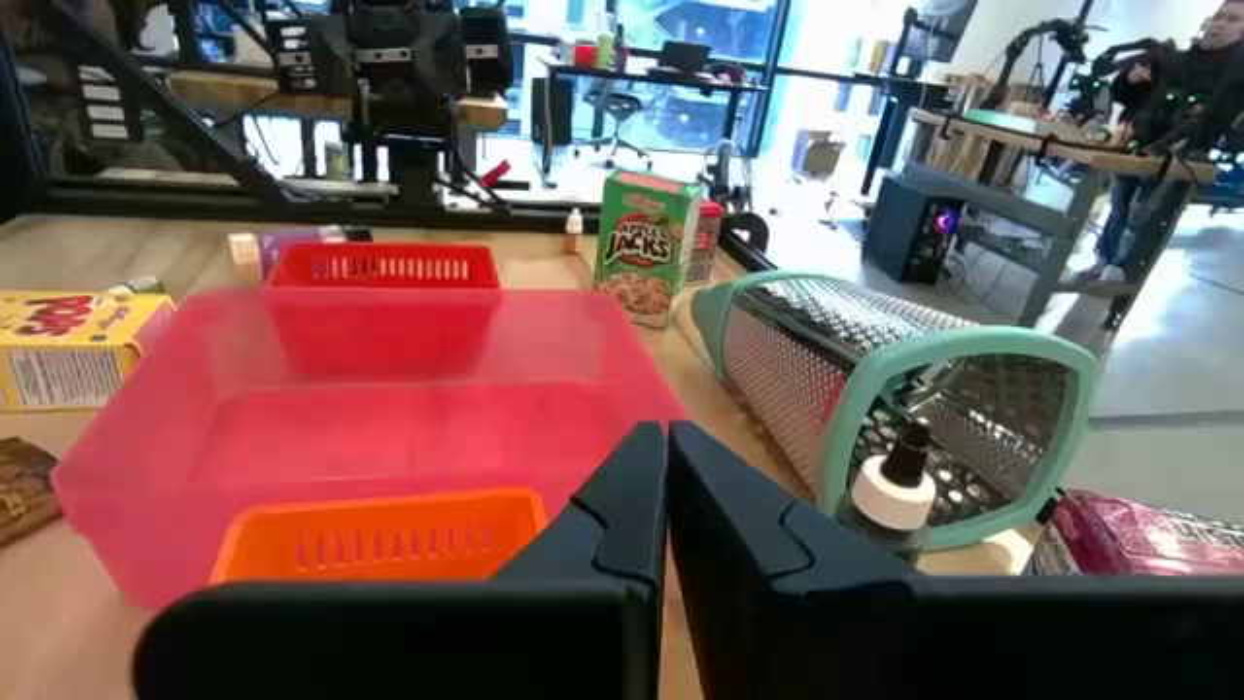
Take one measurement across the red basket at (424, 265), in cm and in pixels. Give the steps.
Actual size: about 15.3 cm
Edges: (277, 264), (494, 266)
Size in pixels = sqrt((494 - 277)^2 + (266 - 264)^2) = 217 px
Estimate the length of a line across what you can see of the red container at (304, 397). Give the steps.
Actual size: about 27.0 cm
Edges: (52, 479), (642, 346)
Size in pixels = sqrt((642 - 52)^2 + (479 - 346)^2) = 605 px
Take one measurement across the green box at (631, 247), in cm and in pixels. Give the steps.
Actual size: about 7.8 cm
Edges: (599, 242), (689, 257)
Size in pixels = sqrt((689 - 599)^2 + (257 - 242)^2) = 91 px
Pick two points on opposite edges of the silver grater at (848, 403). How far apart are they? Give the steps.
Actual size: about 21.5 cm
Edges: (717, 369), (1067, 460)
Size in pixels = sqrt((1067 - 717)^2 + (460 - 369)^2) = 362 px
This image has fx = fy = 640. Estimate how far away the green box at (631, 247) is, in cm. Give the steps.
Depth = focal length * actual size / size in pixels = 640 * 7.8 / 91 = 54.9 cm
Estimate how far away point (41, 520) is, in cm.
28.5
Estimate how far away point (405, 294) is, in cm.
40.1
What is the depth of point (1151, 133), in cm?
275.1
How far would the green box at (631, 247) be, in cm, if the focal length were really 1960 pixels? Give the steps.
Depth = focal length * actual size / size in pixels = 1960 * 7.8 / 91 = 168.0 cm
